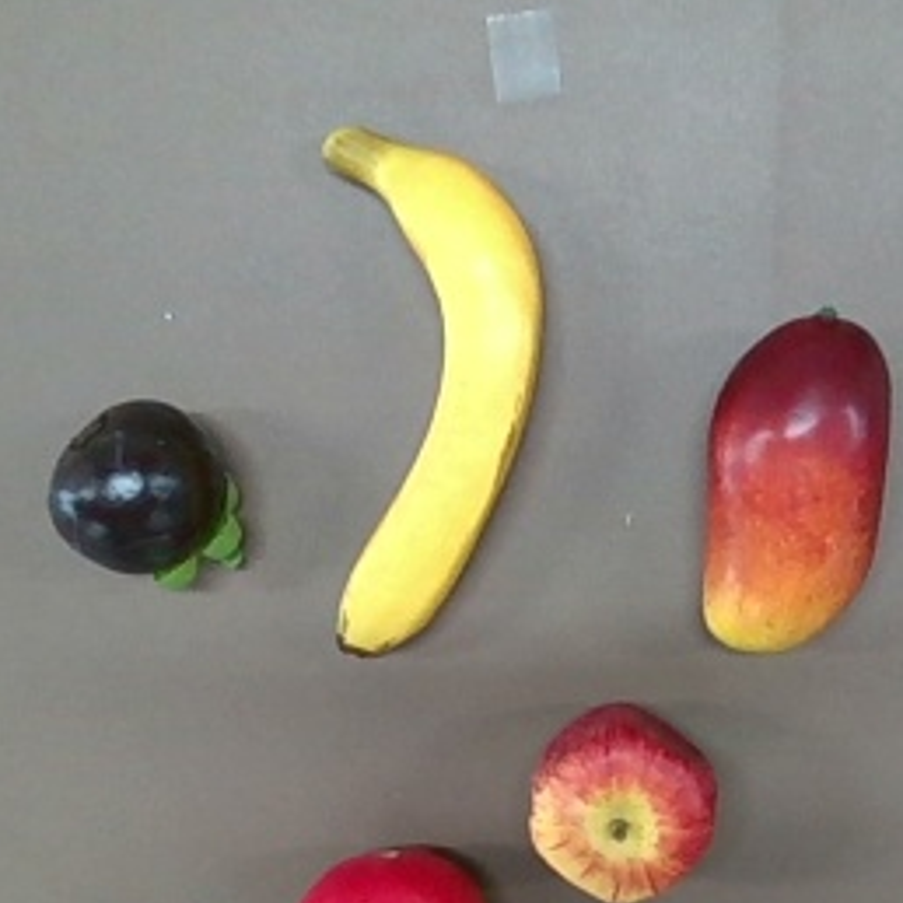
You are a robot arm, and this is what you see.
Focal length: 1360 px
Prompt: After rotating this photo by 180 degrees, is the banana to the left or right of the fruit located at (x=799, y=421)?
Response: right

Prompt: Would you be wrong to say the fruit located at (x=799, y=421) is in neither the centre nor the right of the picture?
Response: yes

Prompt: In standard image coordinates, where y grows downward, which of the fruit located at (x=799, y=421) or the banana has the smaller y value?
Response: the banana

